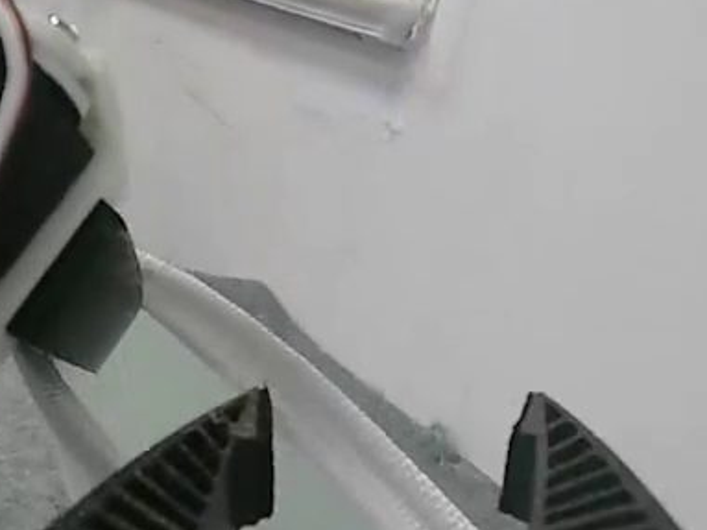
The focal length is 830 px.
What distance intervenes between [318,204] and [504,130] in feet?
0.519

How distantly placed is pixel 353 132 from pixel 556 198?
0.548ft

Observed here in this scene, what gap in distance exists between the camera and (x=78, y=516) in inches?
3.74

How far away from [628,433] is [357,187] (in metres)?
0.242

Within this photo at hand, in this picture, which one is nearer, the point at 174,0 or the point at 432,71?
the point at 432,71

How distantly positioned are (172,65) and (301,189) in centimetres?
21.2

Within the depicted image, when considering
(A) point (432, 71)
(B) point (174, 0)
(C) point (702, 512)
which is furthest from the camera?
(B) point (174, 0)

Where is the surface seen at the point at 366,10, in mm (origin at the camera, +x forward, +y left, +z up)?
(533, -8, 164)

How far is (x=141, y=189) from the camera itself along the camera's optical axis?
2.489 feet

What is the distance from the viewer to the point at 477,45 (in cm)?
51.5

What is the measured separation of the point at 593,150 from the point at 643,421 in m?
0.147

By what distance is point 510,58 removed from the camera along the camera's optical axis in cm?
49.8

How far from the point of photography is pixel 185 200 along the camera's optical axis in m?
0.711

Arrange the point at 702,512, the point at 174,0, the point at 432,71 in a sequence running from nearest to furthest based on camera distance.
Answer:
the point at 702,512 → the point at 432,71 → the point at 174,0

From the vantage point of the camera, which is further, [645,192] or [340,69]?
[340,69]

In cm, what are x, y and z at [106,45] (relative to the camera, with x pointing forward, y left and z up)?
(81.5, 24.4, 21.7)

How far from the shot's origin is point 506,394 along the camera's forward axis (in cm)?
48.7

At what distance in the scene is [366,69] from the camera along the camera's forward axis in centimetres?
57.5

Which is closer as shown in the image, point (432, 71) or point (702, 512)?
point (702, 512)

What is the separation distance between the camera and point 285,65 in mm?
633

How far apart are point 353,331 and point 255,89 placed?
0.710 ft

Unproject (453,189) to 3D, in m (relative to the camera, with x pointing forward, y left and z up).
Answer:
(0.520, -0.062, 0.047)

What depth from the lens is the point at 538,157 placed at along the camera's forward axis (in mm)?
481
